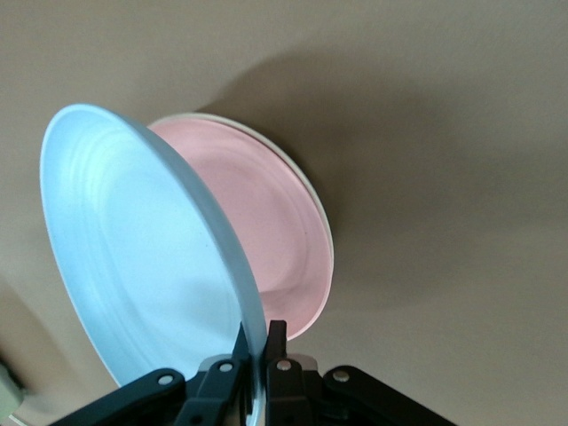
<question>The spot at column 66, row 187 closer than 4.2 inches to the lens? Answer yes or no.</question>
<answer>no</answer>
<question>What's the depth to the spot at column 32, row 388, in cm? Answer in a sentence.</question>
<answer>Measured from the camera, the spot at column 32, row 388 is 66 centimeters away.</answer>
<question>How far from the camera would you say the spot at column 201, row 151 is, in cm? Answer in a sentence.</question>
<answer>Looking through the camera, the spot at column 201, row 151 is about 25 centimeters away.</answer>
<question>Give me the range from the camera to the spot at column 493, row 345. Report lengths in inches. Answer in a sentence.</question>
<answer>The distance from the camera to the spot at column 493, row 345 is 10 inches.</answer>
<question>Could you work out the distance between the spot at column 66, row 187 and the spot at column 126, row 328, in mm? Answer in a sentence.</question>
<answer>In the real scene, the spot at column 66, row 187 and the spot at column 126, row 328 are separated by 104 millimeters, point to point.</answer>
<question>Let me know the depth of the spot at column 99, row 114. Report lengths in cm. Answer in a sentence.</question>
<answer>From where the picture was taken, the spot at column 99, row 114 is about 16 centimeters away.</answer>
